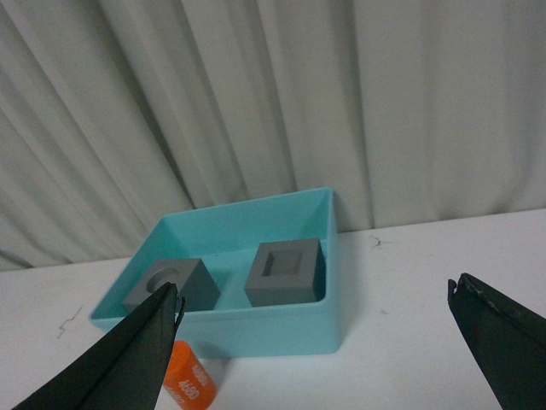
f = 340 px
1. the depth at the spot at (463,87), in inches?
16.9
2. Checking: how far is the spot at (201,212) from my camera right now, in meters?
0.598
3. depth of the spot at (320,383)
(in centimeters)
39.0
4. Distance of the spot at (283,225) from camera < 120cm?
Yes.
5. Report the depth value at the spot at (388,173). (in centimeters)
51.0
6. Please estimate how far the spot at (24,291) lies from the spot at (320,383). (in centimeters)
69.1
